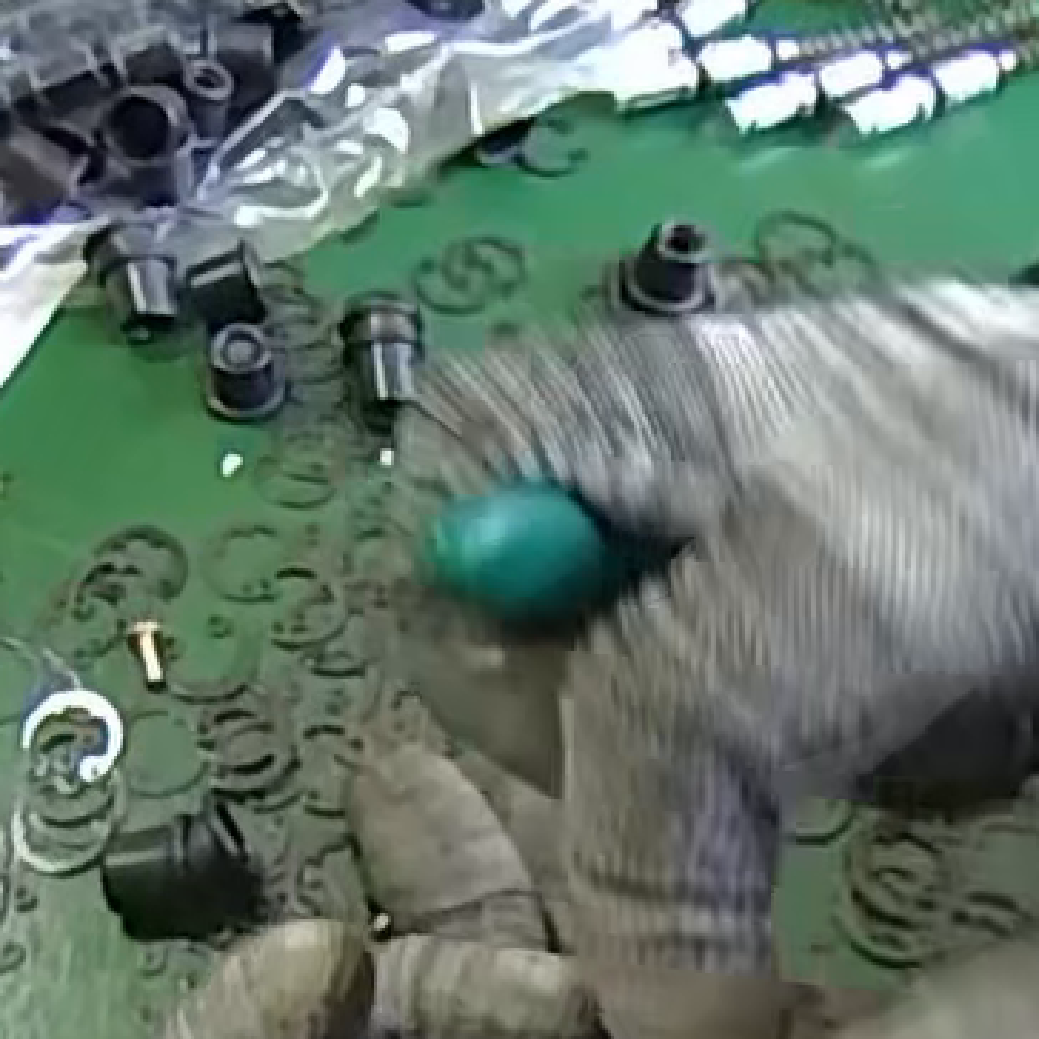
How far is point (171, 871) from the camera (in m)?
0.32
